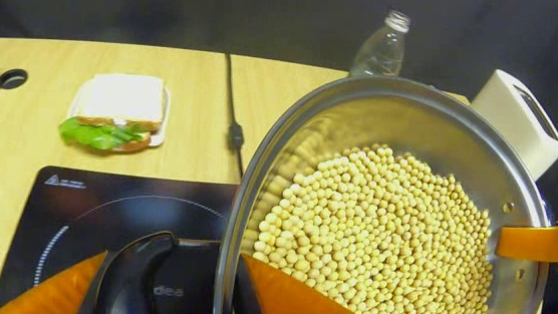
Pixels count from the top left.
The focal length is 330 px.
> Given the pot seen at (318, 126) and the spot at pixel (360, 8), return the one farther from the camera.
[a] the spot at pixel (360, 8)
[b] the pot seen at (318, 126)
[a]
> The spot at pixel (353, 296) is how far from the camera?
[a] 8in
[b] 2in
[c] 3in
[a]
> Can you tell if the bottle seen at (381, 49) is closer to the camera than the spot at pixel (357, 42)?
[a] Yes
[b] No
[a]
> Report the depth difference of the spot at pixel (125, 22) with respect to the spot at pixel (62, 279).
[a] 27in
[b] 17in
[b]
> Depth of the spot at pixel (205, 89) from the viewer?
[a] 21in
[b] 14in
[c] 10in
[a]
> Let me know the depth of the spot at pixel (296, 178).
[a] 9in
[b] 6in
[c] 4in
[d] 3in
[a]
